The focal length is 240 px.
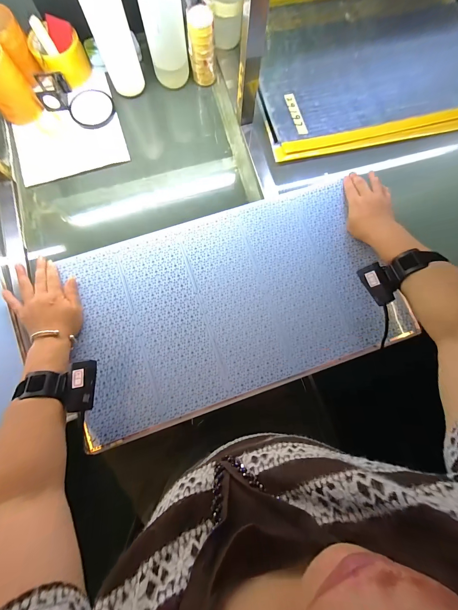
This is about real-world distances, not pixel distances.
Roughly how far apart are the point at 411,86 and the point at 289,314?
1.957ft

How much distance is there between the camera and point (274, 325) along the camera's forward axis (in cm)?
44.7

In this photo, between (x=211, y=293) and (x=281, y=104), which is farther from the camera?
(x=281, y=104)

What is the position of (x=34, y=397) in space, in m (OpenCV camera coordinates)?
(-0.262, 0.124, 0.327)

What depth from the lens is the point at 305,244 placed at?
1.568 feet

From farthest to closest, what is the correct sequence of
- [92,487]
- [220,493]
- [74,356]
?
1. [92,487]
2. [74,356]
3. [220,493]

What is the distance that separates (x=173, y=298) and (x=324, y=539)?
37.2 cm

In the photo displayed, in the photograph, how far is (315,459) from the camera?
235 mm

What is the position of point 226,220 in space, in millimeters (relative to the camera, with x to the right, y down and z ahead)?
(-5, -167, 480)

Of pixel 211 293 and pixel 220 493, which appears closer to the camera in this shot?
pixel 220 493

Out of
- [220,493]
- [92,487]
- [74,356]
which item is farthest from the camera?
[92,487]

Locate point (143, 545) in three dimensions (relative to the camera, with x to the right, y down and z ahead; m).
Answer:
(-0.073, 0.206, 0.207)

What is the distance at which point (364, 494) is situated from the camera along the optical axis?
0.616ft

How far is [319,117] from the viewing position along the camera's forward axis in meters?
0.528

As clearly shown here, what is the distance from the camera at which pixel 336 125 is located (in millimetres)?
523

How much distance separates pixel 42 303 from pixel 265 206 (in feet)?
1.445

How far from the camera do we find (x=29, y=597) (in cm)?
18.6

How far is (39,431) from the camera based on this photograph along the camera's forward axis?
0.987 feet

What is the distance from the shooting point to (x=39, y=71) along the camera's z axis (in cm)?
49.6

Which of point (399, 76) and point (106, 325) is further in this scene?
point (399, 76)

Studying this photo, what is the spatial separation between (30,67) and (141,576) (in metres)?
0.817

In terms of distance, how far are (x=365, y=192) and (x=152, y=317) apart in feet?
1.523

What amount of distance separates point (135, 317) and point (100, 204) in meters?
0.240
